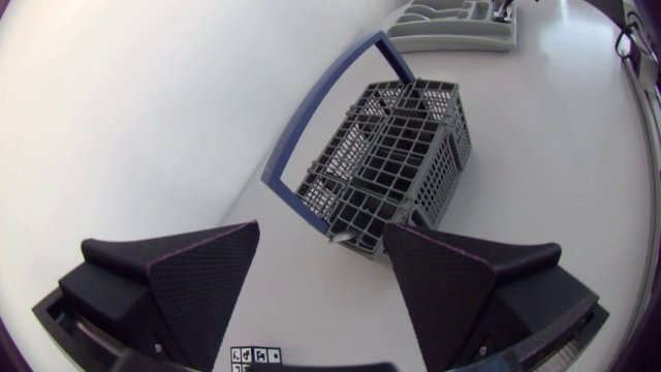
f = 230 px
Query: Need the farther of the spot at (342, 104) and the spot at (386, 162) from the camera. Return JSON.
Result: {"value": "spot at (342, 104)"}
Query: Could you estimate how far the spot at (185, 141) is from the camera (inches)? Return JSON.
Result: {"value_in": 21.5}
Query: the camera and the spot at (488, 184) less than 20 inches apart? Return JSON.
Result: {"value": true}
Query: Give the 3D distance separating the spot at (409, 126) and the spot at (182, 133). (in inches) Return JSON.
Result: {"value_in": 21.6}
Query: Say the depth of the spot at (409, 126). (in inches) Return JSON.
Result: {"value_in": 9.9}
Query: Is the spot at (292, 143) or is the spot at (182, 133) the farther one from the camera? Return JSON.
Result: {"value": "spot at (182, 133)"}
